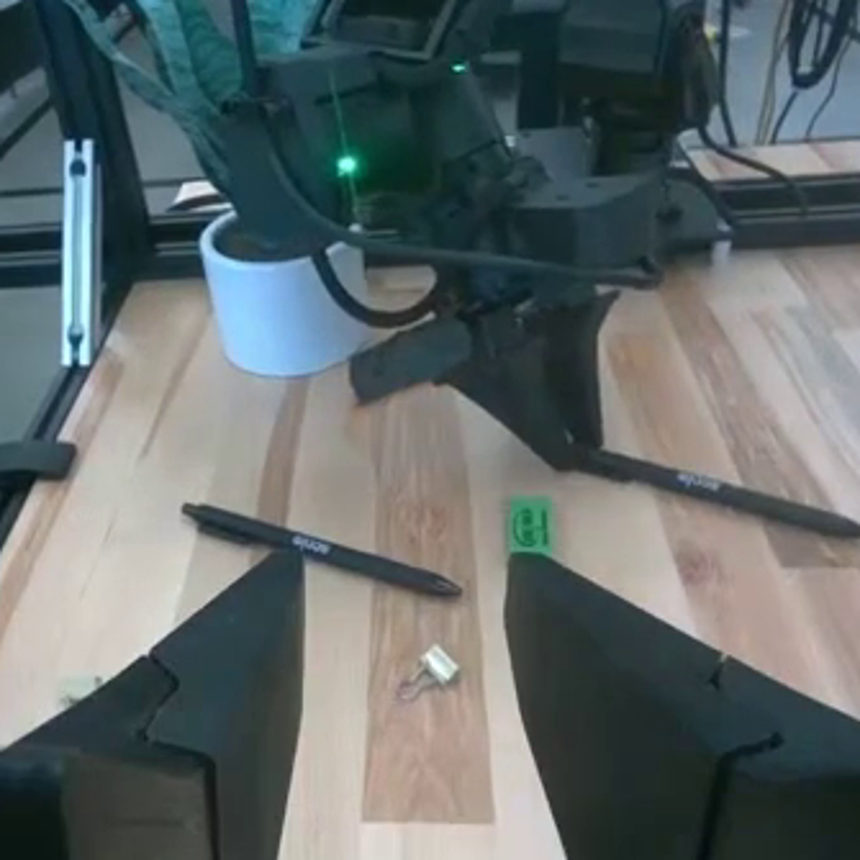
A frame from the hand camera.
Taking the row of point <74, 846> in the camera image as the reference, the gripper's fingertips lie above it.
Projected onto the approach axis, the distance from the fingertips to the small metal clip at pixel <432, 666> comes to 187 mm.
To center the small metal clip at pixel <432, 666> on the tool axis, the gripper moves 31 mm to the right and 148 mm down.
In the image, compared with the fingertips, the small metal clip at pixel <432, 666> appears lower.
